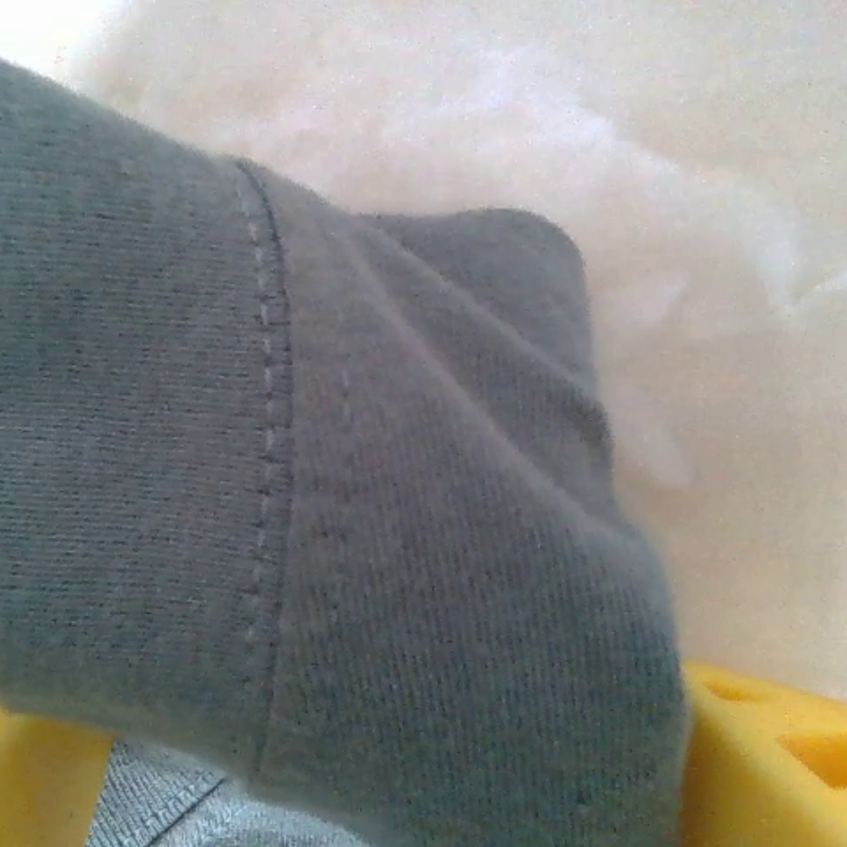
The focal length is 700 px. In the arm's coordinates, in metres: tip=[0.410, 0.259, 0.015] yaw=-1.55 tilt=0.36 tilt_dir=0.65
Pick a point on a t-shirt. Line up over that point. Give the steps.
T-shirt: pixel (194, 459)
Where the gripper would land: (366, 693)
Offset right in the picture ≈ -0.010 m
Offset up in the picture ≈ 0.037 m
Picture right, in the arm's axes = (cos(yaw), sin(yaw)) = (cos(-1.55), sin(-1.55)) = (0.021, -1.000)
Picture up, in the arm's axes = (-sin(yaw), cos(yaw)) = (1.000, 0.021)
Move = offset right · picture right + offset up · picture up = -0.010 · (0.021, -1.000) + 0.037 · (1.000, 0.021) = (0.037, 0.011) m
Goal = tip + move = (0.410, 0.259) + (0.037, 0.011) = (0.447, 0.270) m
Length of the move = √(0.037² + 0.011²) = 0.039 m
Lined up before the move (within 0.02 m)? 0.039 ≥ 0.02, so no
